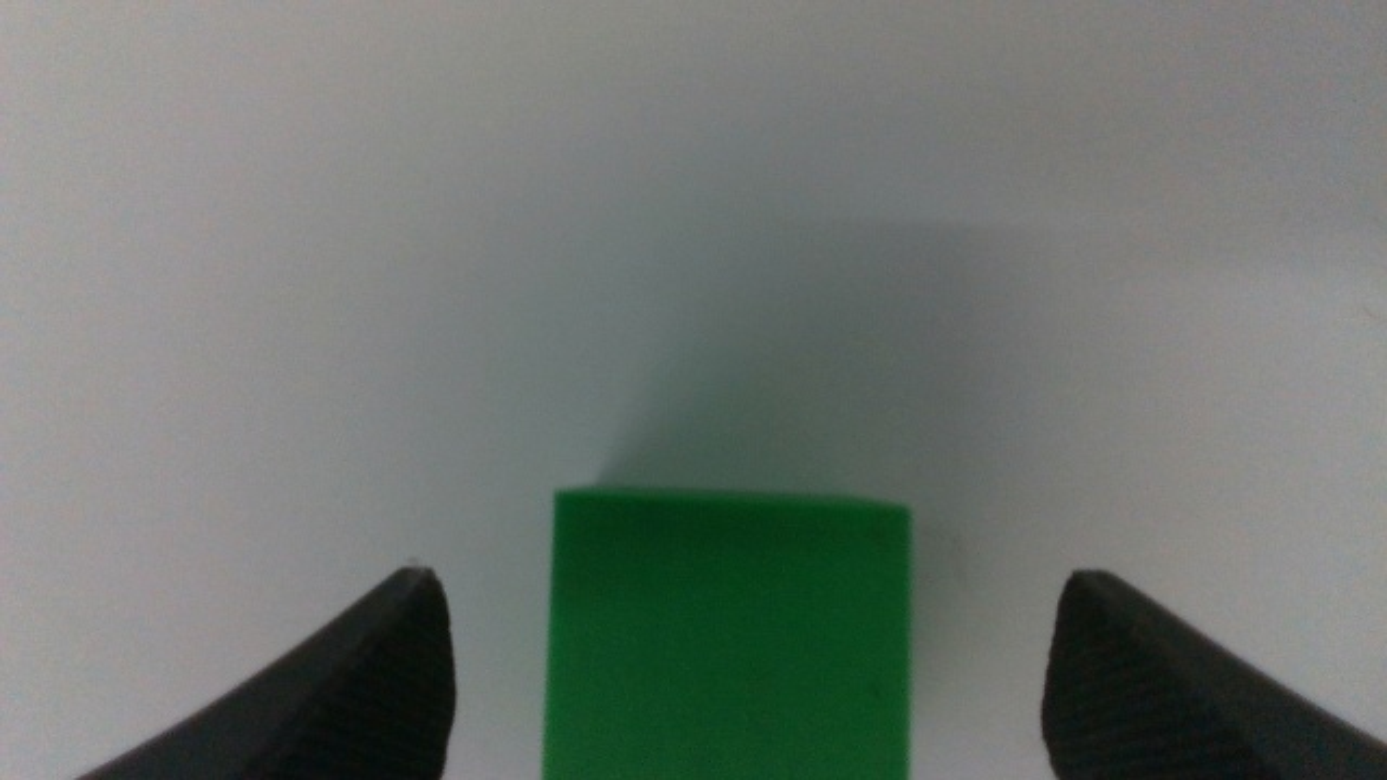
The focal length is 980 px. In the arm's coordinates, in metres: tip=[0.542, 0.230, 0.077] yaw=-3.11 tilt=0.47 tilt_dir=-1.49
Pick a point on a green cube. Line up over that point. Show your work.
Green cube: pixel (729, 629)
Going straight down, the gripper lands at: (744, 627)
Gap right in the image ≈ -0.002 m
Gap up in the image ≈ -0.001 m
Image right, in the arm's axes = (cos(yaw), sin(yaw)) = (cos(-3.11), sin(-3.11)) = (-1.000, -0.032)
Image up, in the arm's axes = (-sin(yaw), cos(yaw)) = (0.032, -1.000)
Move = gap right × image right + gap up × image up = -0.002 × (-1.000, -0.032) + (-0.001) × (0.032, -1.000) = (0.002, 0.001) m
Goal = tip + move = (0.542, 0.230) + (0.002, 0.001) = (0.544, 0.231) m
Length of the move = √(0.002² + 0.001²) = 0.002 m
Already lined up (within 0.02 m)? 0.002 < 0.02, so yes
